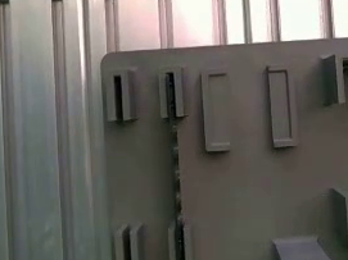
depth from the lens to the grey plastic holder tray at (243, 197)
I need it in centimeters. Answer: around 36.6 centimeters
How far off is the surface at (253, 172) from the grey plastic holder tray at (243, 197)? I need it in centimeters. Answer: around 2.0 centimeters
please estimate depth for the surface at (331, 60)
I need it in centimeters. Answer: around 32.9 centimeters
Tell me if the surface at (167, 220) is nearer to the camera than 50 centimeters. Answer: yes
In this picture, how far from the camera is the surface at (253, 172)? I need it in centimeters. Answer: around 36.5 centimeters
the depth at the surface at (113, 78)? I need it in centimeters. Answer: around 35.1 centimeters
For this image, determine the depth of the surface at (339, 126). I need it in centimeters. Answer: around 35.8 centimeters
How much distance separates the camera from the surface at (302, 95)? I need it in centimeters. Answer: around 35.9 centimeters
